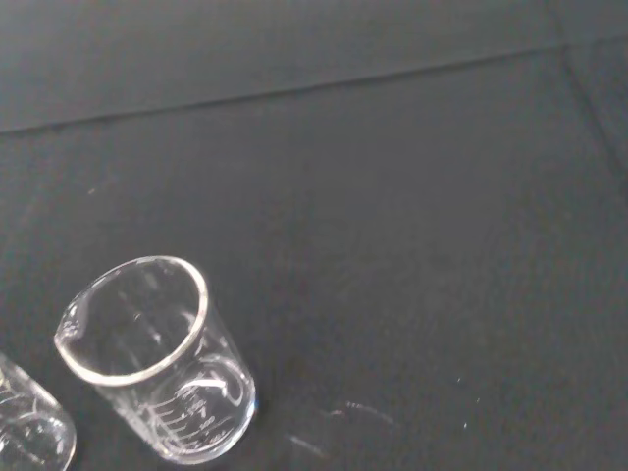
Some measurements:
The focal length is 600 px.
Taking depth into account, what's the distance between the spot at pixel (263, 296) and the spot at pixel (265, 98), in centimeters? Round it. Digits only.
22

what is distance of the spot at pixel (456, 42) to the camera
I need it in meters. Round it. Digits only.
0.53

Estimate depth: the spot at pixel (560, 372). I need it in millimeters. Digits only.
317

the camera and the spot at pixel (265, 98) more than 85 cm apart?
No.

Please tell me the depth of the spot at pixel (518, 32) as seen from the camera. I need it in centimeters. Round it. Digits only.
52

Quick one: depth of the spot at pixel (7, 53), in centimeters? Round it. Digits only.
68

